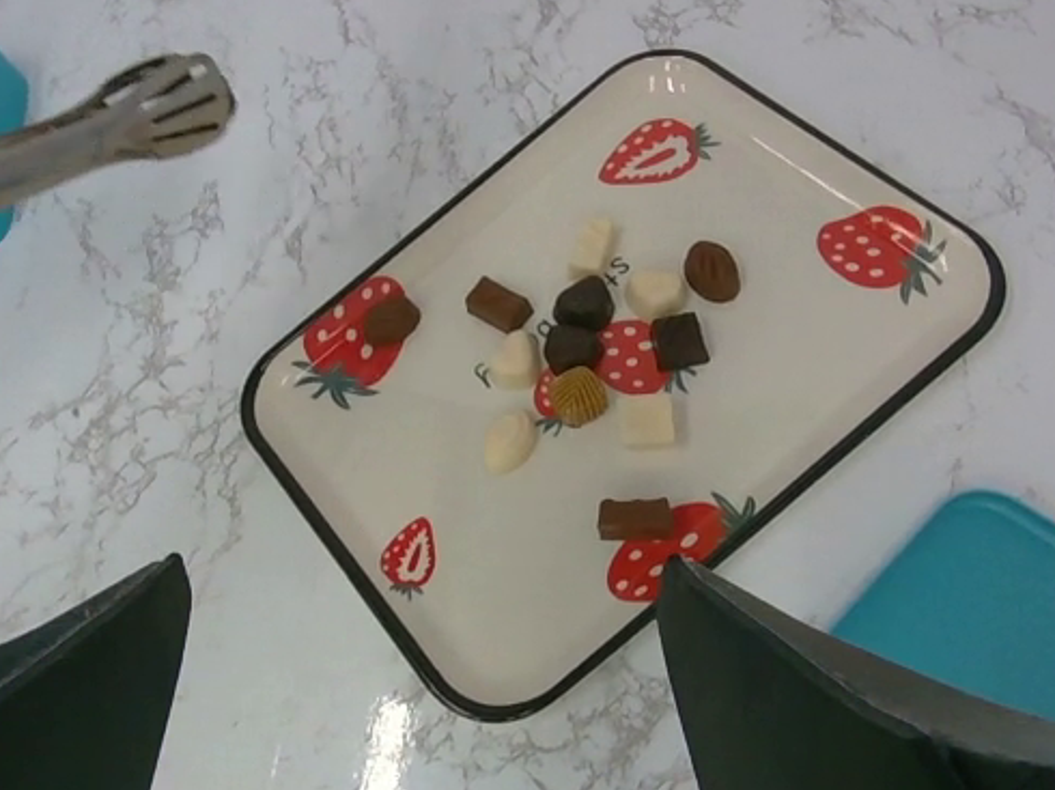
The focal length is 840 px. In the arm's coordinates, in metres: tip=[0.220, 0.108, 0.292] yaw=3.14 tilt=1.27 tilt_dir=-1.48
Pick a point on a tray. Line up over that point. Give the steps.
Tray: pixel (487, 575)
Going straight down, the gripper lands at: (595, 726)
Gap right in the image ≈ -0.048 m
Gap up in the image ≈ 0.077 m
Image right, in the arm's axes = (cos(yaw), sin(yaw)) = (cos(3.14), sin(3.14)) = (-1.000, 0.002)
Image up, in the arm's axes = (-sin(yaw), cos(yaw)) = (-0.002, -1.000)
Move = gap right × image right + gap up × image up = -0.048 × (-1.000, 0.002) + 0.077 × (-0.002, -1.000) = (0.048, -0.077) m
New position = tip + move = (0.220, 0.108) + (0.048, -0.077) = (0.268, 0.031) m
Length of the move = √(0.048² + (-0.077)²) = 0.091 m
Lined up before moving (within 0.02 m)? 0.091 ≥ 0.02, so no
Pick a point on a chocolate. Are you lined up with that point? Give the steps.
Chocolate: pixel (491, 302)
Going straight down, the gripper lands at: (595, 726)
Gap right in the image ≈ -0.036 m
Gap up in the image ≈ 0.232 m
Image right, in the arm's axes = (cos(yaw), sin(yaw)) = (cos(3.14), sin(3.14)) = (-1.000, 0.002)
Image up, in the arm's axes = (-sin(yaw), cos(yaw)) = (-0.002, -1.000)
Move = gap right × image right + gap up × image up = -0.036 × (-1.000, 0.002) + 0.232 × (-0.002, -1.000) = (0.036, -0.232) m
New position = tip + move = (0.220, 0.108) + (0.036, -0.232) = (0.256, -0.124) m
Length of the move = √(0.036² + (-0.232)²) = 0.235 m
Lined up (within 0.02 m)? 0.235 ≥ 0.02, so no
